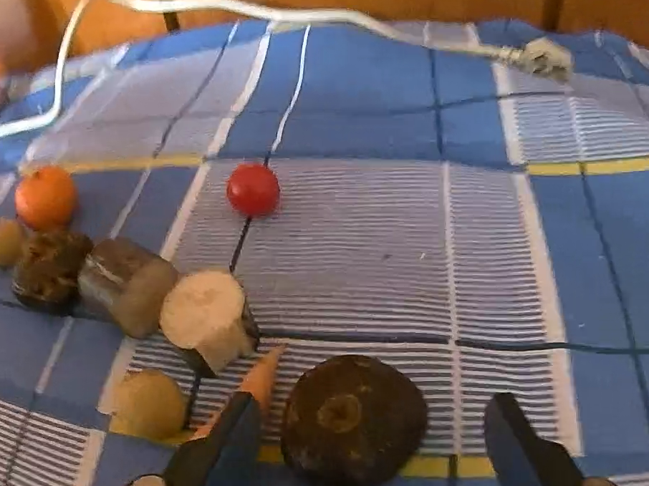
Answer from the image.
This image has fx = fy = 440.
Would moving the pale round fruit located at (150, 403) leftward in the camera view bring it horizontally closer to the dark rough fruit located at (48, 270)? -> yes
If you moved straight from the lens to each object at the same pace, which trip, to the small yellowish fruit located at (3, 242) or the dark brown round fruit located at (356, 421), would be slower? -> the small yellowish fruit
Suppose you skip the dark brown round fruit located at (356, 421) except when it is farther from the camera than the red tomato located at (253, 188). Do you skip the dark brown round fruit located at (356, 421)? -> yes
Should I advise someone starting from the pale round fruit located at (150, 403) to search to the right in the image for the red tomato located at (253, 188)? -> yes
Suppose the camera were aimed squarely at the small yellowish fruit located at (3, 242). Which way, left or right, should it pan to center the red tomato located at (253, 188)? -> right
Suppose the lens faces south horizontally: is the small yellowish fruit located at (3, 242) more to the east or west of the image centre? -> east
